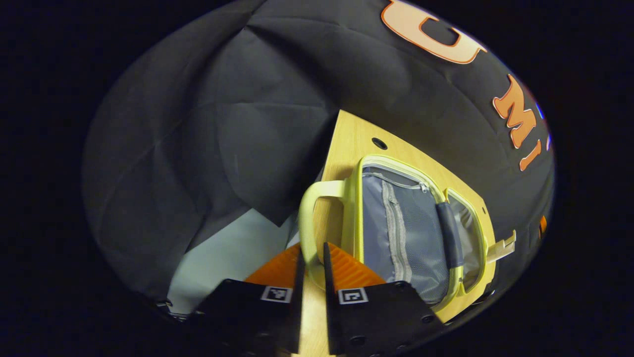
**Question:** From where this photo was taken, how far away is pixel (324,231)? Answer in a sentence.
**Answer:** It's roughly 15.7 cm from the lens.

